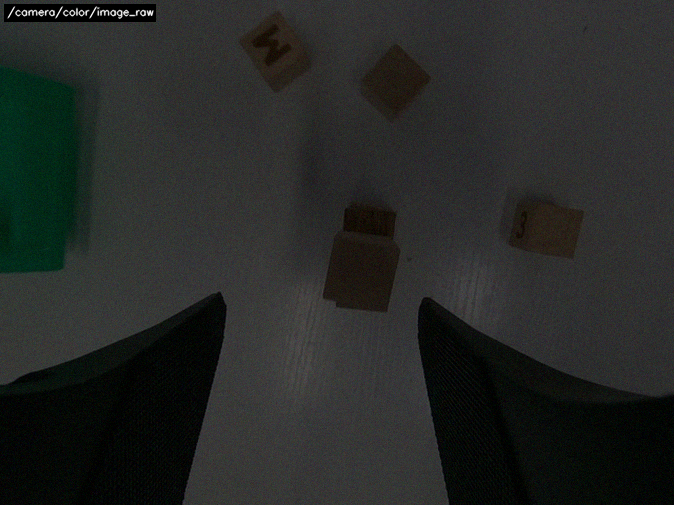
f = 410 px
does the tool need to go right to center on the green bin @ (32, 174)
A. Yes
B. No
B.

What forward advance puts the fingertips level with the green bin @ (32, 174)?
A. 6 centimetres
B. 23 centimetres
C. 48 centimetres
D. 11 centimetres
D.

